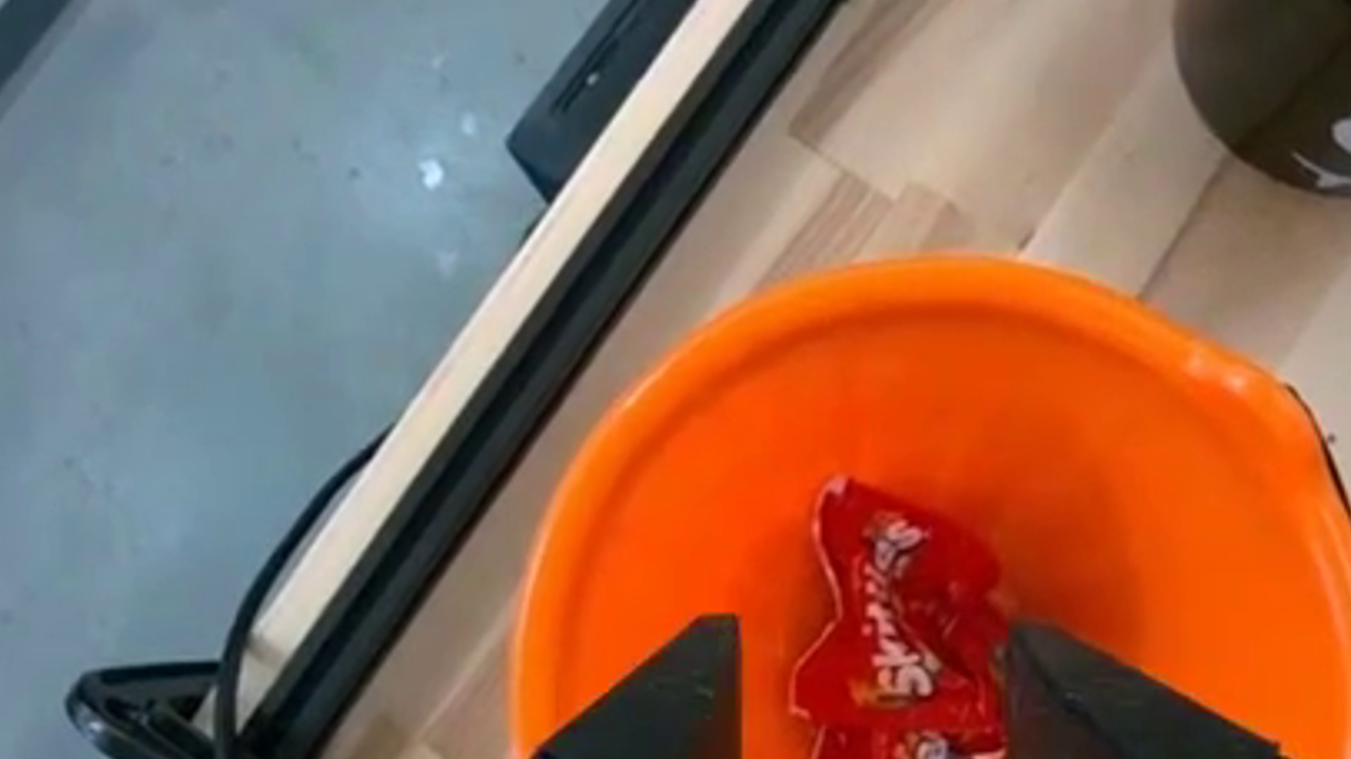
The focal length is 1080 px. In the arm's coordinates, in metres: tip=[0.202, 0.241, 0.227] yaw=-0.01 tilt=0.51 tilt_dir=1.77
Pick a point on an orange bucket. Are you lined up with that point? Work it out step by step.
Orange bucket: pixel (963, 381)
Going straight down, the gripper lands at: (899, 651)
Error right in the image ≈ 0.016 m
Error up in the image ≈ 0.061 m
Image right, in the arm's axes = (cos(yaw), sin(yaw)) = (cos(-0.01), sin(-0.01)) = (1.000, -0.010)
Image up, in the arm's axes = (-sin(yaw), cos(yaw)) = (0.010, 1.000)
Move = error right × image right + error up × image up = 0.016 × (1.000, -0.010) + 0.061 × (0.010, 1.000) = (0.017, 0.061) m
Goal = tip + move = (0.202, 0.241) + (0.017, 0.061) = (0.219, 0.302) m
Distance to move = √(0.017² + 0.061²) = 0.063 m
Lined up (within 0.02 m)? 0.063 ≥ 0.02, so no
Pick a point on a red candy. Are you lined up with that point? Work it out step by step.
Red candy: pixel (896, 697)
Going straight down, the gripper lands at: (899, 651)
Error right in the image ≈ -0.002 m
Error up in the image ≈ -0.013 m
Image right, in the arm's axes = (cos(yaw), sin(yaw)) = (cos(-0.01), sin(-0.01)) = (1.000, -0.010)
Image up, in the arm's axes = (-sin(yaw), cos(yaw)) = (0.010, 1.000)
Move = error right × image right + error up × image up = -0.002 × (1.000, -0.010) + (-0.013) × (0.010, 1.000) = (-0.002, -0.013) m
Goal = tip + move = (0.202, 0.241) + (-0.002, -0.013) = (0.200, 0.228) m
Distance to move = √((-0.002)² + (-0.013)²) = 0.013 m
Lined up (within 0.02 m)? 0.013 < 0.02, so yes
